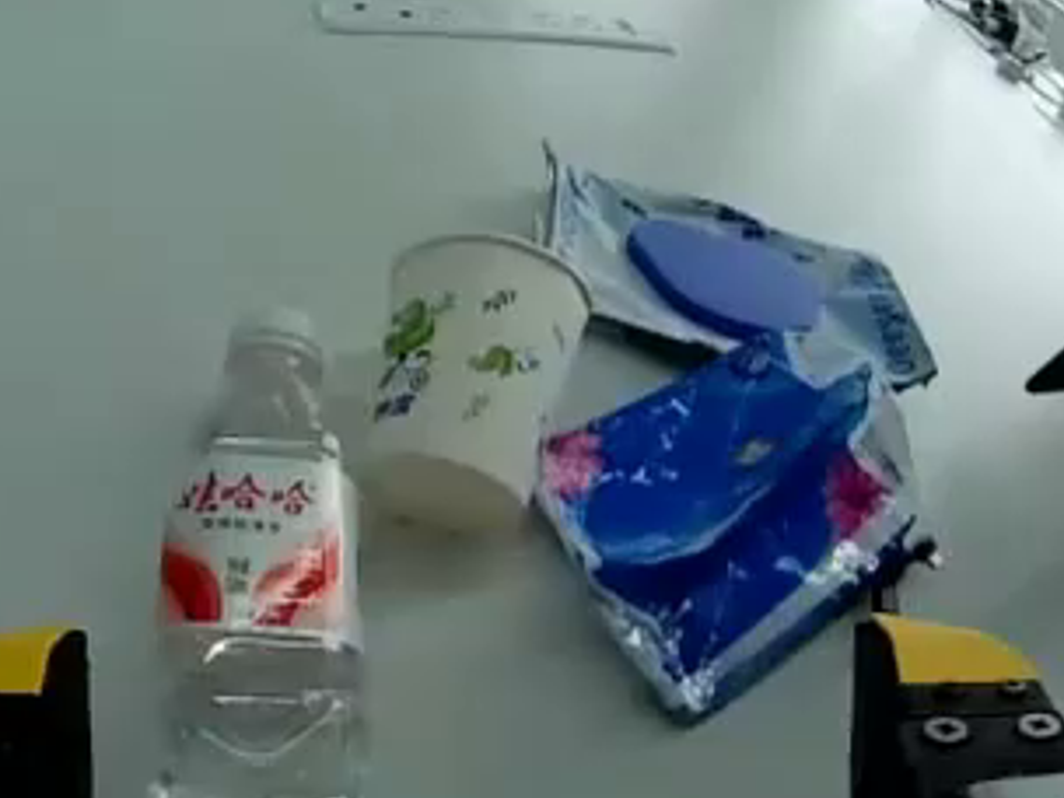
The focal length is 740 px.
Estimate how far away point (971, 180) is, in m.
0.591
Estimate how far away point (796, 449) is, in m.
0.236
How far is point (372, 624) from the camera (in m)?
0.213
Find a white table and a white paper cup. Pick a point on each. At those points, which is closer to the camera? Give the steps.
White table: pixel (29, 180), depth ~ 30.8 cm
White paper cup: pixel (470, 383), depth ~ 21.2 cm
Depths: 21.2 < 30.8
Closer to the camera: white paper cup
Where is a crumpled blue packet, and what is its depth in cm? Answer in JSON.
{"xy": [729, 495], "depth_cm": 22.9}
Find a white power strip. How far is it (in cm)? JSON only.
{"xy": [491, 22], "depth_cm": 52.6}
